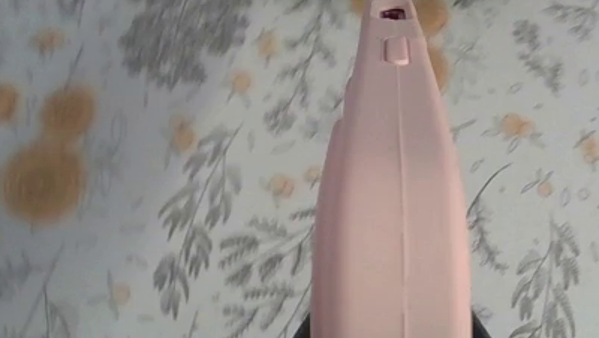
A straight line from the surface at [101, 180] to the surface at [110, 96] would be 2.0 inches long.
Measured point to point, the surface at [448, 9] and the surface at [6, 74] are 10.5 inches apart.
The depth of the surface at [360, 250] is 2.4 inches.
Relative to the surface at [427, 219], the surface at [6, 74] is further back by 13.1 inches.
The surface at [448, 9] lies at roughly 15.7 inches from the camera.
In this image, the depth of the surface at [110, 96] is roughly 15.3 inches.
